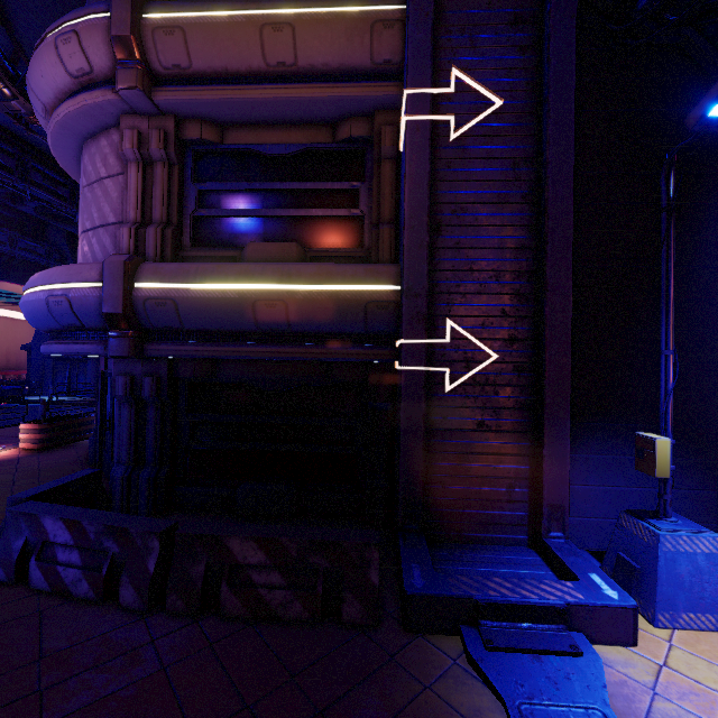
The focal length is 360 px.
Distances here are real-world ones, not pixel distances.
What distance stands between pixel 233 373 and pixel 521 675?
613 cm

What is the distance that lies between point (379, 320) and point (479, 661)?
4461 millimetres

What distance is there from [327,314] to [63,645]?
16.5 feet

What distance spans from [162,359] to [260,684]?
5.48 meters

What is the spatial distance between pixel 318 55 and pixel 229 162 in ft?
8.41

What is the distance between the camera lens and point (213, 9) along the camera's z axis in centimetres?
614

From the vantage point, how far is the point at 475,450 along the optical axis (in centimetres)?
559

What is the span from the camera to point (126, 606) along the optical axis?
4242mm

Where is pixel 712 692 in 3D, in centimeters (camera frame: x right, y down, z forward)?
(326, 308, 331)

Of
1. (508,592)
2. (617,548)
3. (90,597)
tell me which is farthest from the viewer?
(617,548)

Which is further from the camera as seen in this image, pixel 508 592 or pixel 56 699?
pixel 508 592

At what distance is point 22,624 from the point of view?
396cm

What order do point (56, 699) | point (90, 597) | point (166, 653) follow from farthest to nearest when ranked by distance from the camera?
point (90, 597)
point (166, 653)
point (56, 699)

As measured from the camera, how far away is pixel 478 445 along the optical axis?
5586 millimetres

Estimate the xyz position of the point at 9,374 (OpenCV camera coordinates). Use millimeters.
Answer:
(-40824, 1769, 41938)

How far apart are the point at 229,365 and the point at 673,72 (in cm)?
901

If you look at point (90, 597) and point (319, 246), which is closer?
point (90, 597)

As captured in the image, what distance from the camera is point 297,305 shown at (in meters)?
5.98

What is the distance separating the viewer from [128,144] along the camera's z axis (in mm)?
6832

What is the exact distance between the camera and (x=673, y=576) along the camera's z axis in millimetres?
4207

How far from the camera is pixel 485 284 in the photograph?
18.5 feet

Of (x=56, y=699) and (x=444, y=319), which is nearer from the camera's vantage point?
(x=56, y=699)

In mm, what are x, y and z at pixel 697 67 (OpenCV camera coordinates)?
(5344, -4600, 5672)
